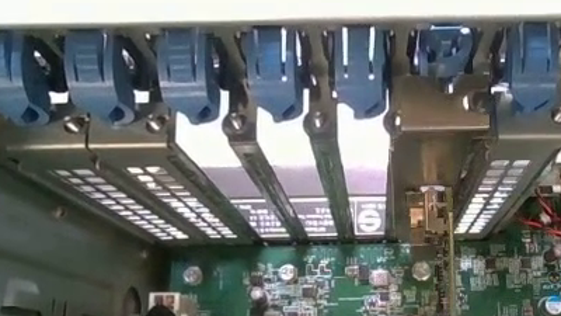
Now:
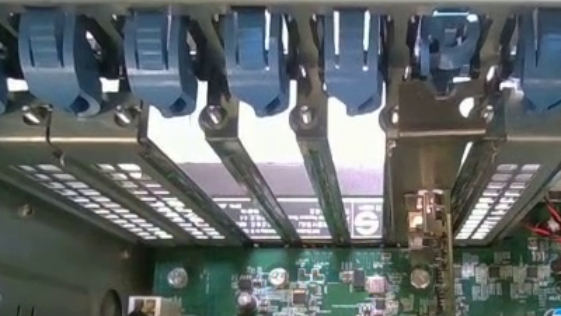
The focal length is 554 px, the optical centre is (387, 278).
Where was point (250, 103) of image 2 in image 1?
[269, 110]
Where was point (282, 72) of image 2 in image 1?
[297, 81]
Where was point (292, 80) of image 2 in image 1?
[305, 89]
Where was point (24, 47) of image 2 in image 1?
[69, 64]
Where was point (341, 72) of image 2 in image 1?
[349, 80]
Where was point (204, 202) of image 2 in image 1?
[221, 203]
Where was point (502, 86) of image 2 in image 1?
[493, 90]
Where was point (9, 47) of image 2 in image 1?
[53, 64]
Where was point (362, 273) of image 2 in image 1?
[366, 267]
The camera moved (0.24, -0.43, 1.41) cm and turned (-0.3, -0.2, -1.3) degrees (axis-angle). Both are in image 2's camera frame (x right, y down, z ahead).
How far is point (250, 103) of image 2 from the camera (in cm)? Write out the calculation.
Match in image 1: (269, 110)
Lens distortion: small
Corrected for the turn = (269, 110) rotated by (0.3, 0.2, 1.3) degrees = (275, 104)
Parallax in x = 275 - 250 = 25 px
Pixels from centre = 275 - 387 = -112 px
Depth = (focal length * move right - pixels from centre * move ahead) / parallax = (554 * 0.24 - (-112) * 1.41) / 25 = (132.96 - (-157.92)) / 25 = 290.88 / 25 = 11.6 cm
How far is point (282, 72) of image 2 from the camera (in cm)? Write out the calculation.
Match in image 1: (297, 81)
Lens distortion: small
Corrected for the turn = (297, 81) rotated by (0.3, 0.2, 1.3) degrees = (303, 76)
Parallax in x = 303 - 282 = 21 px
Pixels from centre = 303 - 387 = -84 px
Depth = (focal length * move right - pixels from centre * move ahead) / parallax = (554 * 0.24 - (-84) * 1.41) / 21 = (132.96 - (-118.44)) / 21 = 251.4 / 21 = 12.0 cm
